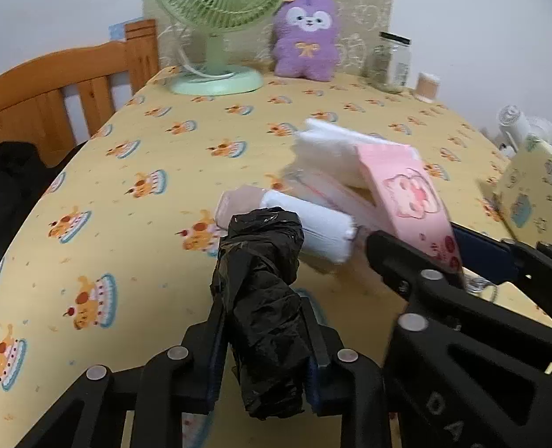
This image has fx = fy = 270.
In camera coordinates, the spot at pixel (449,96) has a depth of 63.4 centimeters.
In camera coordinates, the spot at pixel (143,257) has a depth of 15.7 centimeters.
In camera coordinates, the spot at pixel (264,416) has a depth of 8.2 centimeters.
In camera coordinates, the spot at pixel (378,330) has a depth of 13.5 centimeters.
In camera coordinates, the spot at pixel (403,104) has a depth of 46.8 centimeters.
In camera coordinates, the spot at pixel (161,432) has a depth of 4.3 centimeters.
